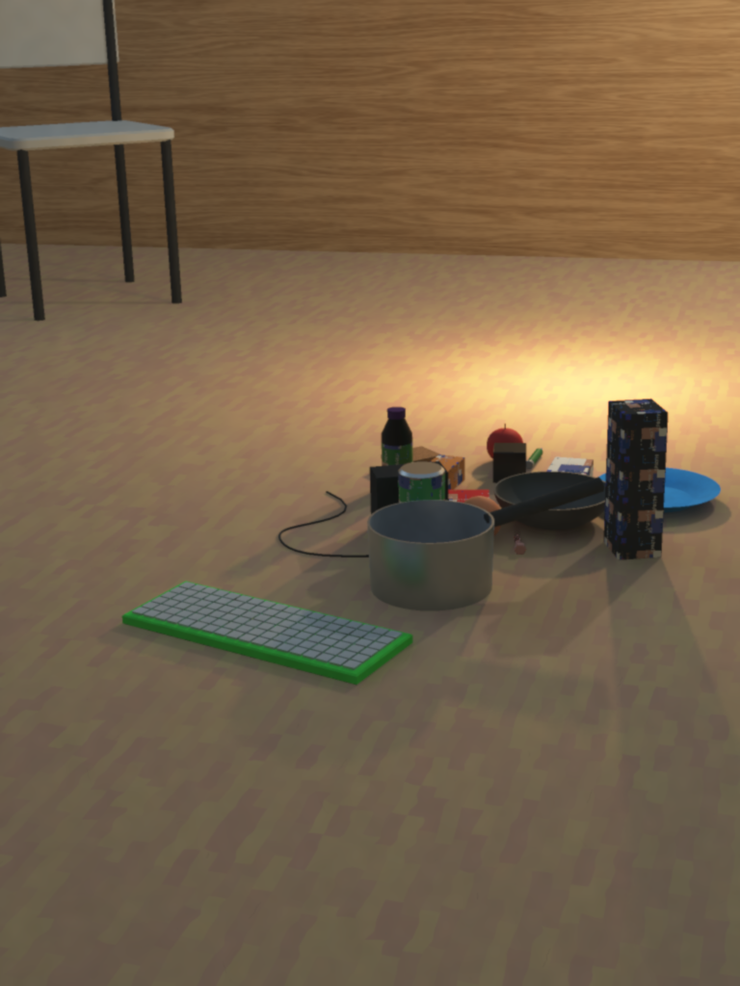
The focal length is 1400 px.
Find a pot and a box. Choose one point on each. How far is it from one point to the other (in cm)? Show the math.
Pot: pixel (445, 563), depth ~ 180.0 cm
Box: pixel (635, 478), depth ~ 193.4 cm
Gap in the image plane ~ 29.2 cm
Depth gap = 193.4 - 180.0 = 13.4 cm
Total distance = sqrt(gap in the image plane**2 + depth gap**2) = sqrt(29.2**2 + 13.4**2) = 32.1 cm
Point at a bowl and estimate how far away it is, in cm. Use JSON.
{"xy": [545, 484], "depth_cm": 219.5}
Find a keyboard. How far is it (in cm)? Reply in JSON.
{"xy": [270, 631], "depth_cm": 173.7}
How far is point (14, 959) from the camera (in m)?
1.169
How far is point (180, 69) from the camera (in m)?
4.488
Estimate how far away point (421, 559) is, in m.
1.798
